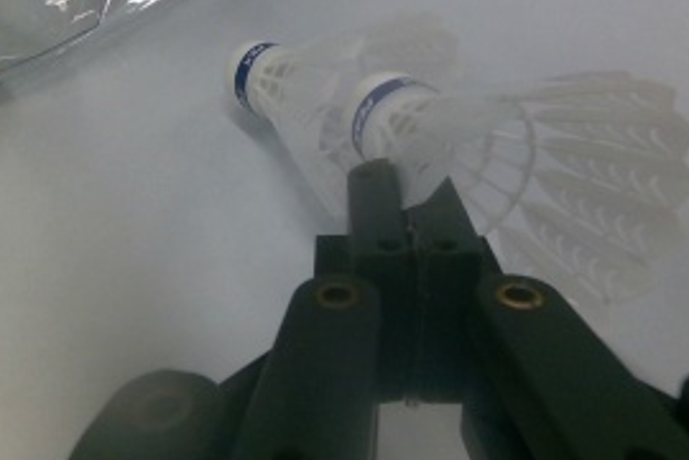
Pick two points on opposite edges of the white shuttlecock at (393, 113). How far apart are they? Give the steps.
Physical size ≈ 14.0 cm
Edge pixels: (233, 57), (676, 214)
Size in pixels = sqrt((676 - 233)^2 + (214 - 57)^2) = 470 px
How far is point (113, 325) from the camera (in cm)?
16.7
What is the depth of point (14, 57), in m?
0.236
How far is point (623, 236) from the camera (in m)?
0.132
